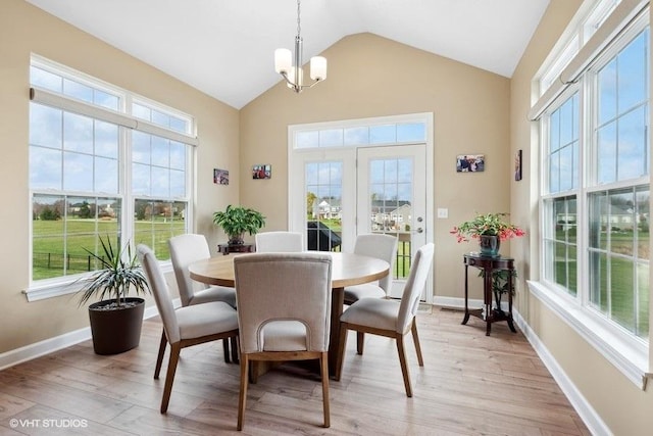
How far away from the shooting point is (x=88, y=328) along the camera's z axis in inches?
120

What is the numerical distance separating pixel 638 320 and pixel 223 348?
2.42 metres

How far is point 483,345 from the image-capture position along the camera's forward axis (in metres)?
2.88

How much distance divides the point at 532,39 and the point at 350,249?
284 cm

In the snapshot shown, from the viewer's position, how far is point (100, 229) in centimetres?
322

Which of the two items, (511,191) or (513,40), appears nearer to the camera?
(513,40)

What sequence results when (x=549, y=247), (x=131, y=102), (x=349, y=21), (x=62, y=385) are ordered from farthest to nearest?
1. (x=349, y=21)
2. (x=131, y=102)
3. (x=549, y=247)
4. (x=62, y=385)

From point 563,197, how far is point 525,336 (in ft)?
4.30

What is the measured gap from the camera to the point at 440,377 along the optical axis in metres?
2.31

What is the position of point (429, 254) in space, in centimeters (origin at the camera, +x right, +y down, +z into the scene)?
(64, 23, 216)

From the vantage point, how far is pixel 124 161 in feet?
11.1

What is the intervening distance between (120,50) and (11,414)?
2.99 m

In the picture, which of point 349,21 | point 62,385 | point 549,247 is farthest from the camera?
point 349,21

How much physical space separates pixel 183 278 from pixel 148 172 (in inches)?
64.4

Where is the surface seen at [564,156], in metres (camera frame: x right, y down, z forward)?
(1.70, -0.44, 2.47)

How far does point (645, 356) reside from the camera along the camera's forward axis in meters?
1.46

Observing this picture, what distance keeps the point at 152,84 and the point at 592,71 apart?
148 inches

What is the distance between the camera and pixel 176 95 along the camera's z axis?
3.92 meters

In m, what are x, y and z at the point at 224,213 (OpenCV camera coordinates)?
(-1.28, -0.05, 4.36)

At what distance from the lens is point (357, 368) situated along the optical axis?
2.44 meters

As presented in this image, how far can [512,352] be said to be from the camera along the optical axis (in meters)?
2.73

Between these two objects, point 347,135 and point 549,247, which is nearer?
point 549,247

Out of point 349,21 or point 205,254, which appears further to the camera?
point 349,21
